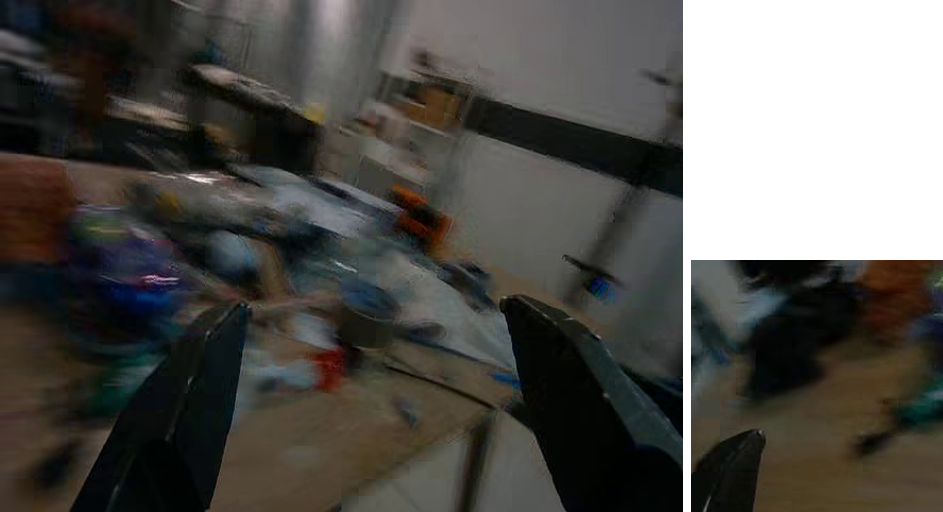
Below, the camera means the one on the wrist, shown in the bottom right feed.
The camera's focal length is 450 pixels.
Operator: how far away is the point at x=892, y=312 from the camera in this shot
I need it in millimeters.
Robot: 498 mm
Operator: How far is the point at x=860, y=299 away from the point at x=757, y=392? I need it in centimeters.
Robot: 15.8 cm
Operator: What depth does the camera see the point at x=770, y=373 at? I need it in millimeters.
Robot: 509 mm
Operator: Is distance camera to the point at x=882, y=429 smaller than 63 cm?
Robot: yes
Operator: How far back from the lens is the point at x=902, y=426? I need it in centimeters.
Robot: 35.8 cm
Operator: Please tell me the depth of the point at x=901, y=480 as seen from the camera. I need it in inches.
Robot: 12.3 in
